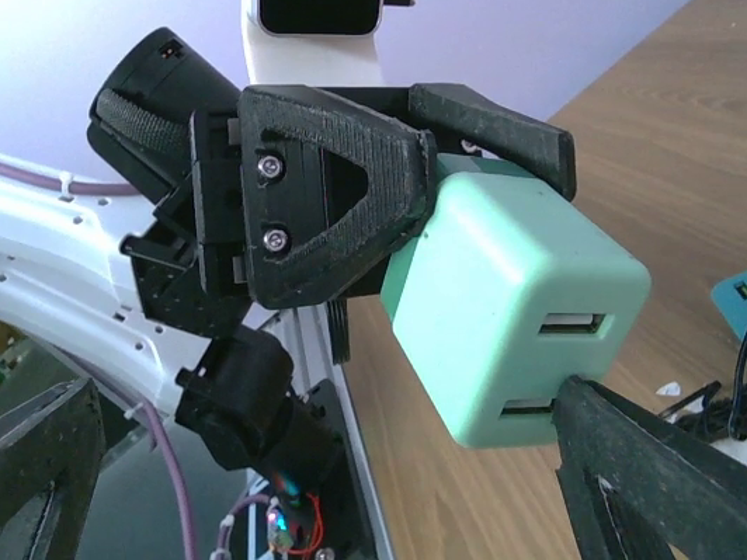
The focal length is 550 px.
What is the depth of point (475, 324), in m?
0.092
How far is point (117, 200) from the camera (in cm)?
33.0
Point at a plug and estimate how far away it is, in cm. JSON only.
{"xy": [514, 296], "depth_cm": 8.4}
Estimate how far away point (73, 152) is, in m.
0.638
